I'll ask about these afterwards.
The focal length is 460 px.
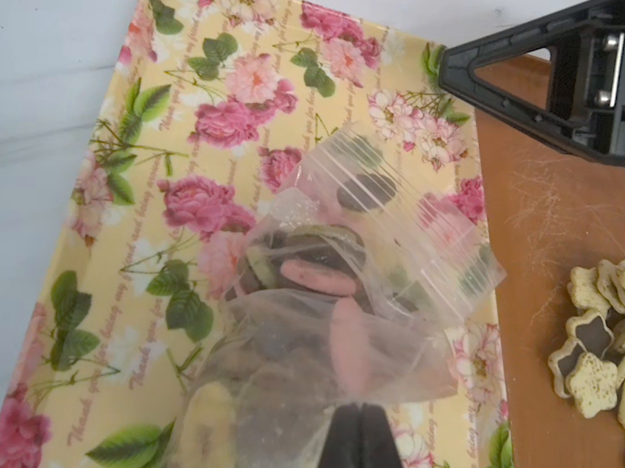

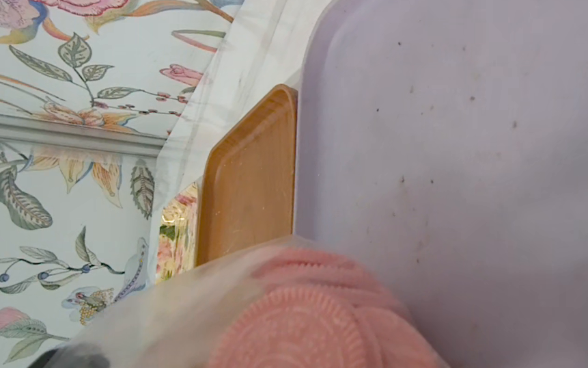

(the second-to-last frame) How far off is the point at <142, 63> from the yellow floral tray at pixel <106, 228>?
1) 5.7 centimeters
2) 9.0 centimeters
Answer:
2
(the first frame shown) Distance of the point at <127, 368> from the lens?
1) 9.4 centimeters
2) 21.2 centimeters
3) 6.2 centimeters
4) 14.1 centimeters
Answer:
2
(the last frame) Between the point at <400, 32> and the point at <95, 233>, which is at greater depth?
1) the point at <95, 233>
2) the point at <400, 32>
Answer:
1
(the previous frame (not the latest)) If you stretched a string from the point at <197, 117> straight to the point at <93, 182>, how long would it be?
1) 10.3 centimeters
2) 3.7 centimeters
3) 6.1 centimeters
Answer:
3
